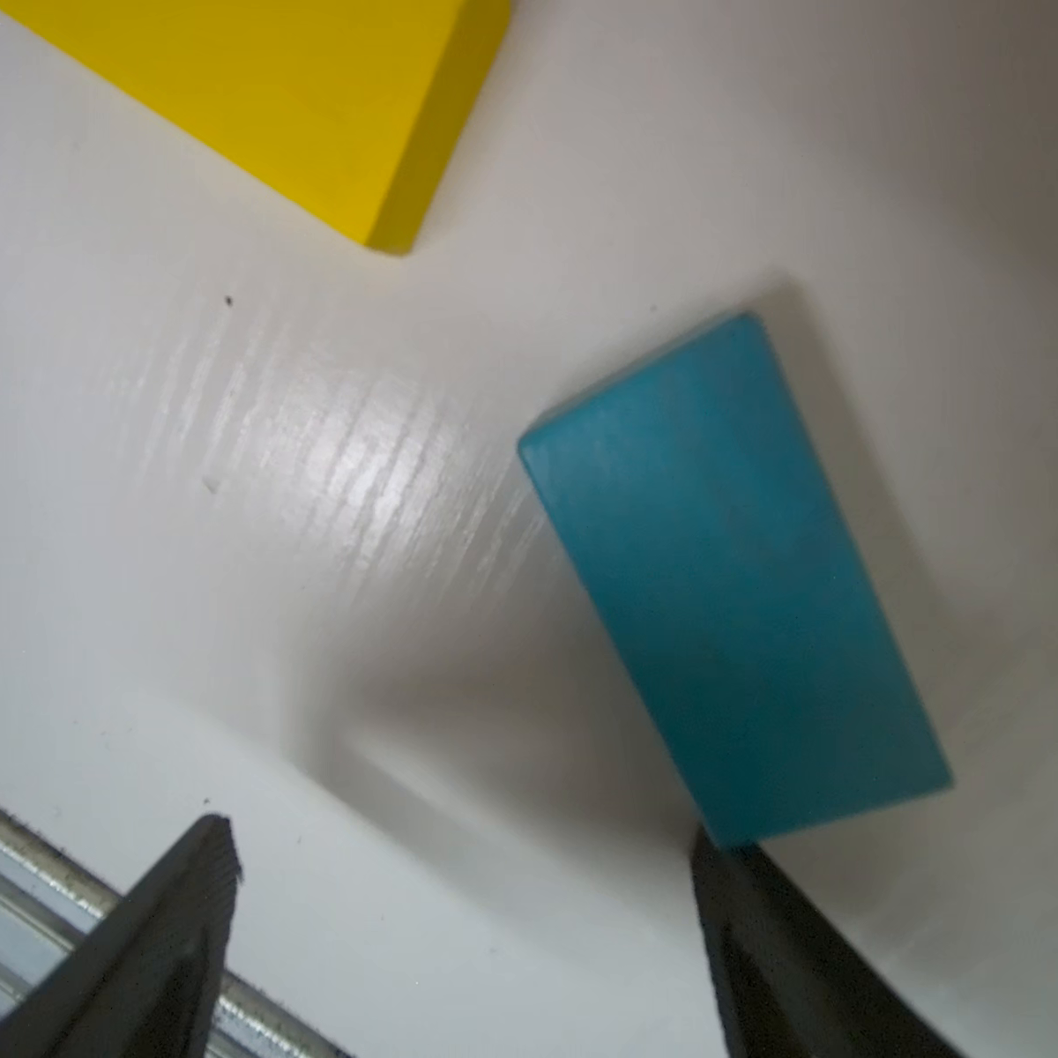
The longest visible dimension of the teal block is 2.6 inches.
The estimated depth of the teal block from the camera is 3.0 inches.
